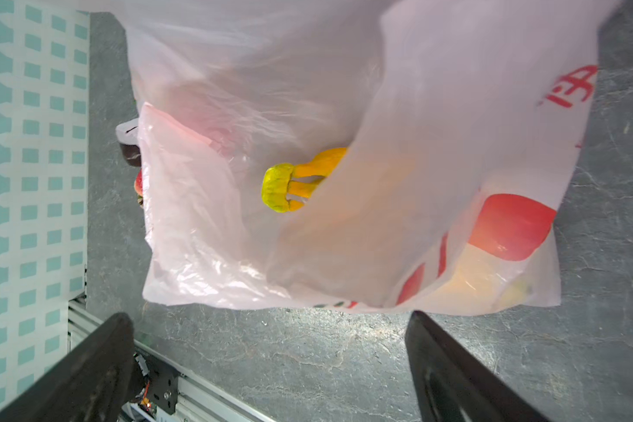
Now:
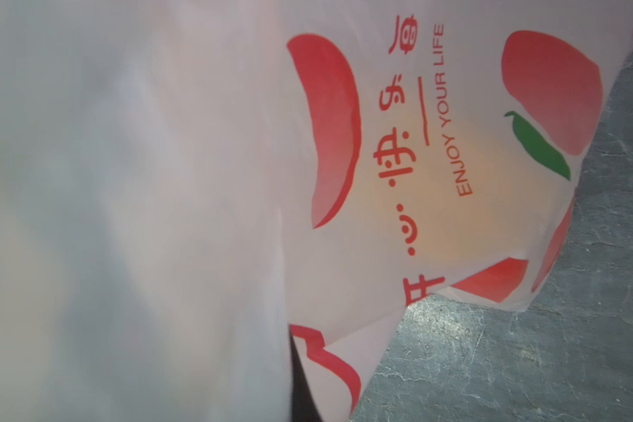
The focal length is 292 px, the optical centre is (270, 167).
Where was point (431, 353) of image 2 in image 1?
hidden
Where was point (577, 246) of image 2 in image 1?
[568, 273]
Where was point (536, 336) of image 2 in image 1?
[548, 367]
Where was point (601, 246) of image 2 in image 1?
[590, 271]
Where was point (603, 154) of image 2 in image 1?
[574, 185]
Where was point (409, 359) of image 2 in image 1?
hidden
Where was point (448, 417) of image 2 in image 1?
out of view
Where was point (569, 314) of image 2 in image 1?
[574, 341]
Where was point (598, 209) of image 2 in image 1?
[580, 236]
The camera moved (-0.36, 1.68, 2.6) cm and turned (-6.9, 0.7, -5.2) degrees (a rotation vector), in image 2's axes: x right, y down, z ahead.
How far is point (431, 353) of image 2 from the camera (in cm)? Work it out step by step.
In image 1: hidden, so can't triangulate
Depth by eye ~ 28.8 cm
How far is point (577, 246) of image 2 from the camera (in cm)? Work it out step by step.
In image 1: (568, 273)
Lens distortion: small
With the camera's turn undone = (568, 273) rotated by (6.9, -0.7, 5.2) degrees = (541, 258)
Parallax in x = 541 - 577 = -36 px
Pixels from centre = 541 - 270 = 271 px
Depth = (focal length * move right - pixels from centre * move ahead) / parallax = (292 * (-0.36) - 271 * 2.6) / (-36) = (-105.12 - 704.6) / (-36) = -809.72 / (-36) = 22.5 cm
